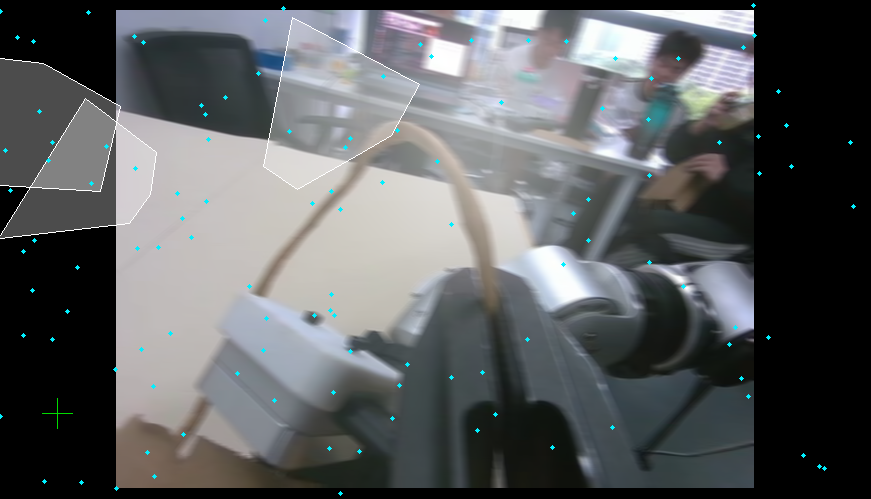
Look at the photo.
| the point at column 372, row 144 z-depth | 106 mm |
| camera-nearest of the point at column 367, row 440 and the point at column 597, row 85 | the point at column 367, row 440 |
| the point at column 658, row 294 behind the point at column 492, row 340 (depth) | 158 mm |
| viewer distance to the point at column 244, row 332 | 122 mm |
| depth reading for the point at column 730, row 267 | 265 mm |
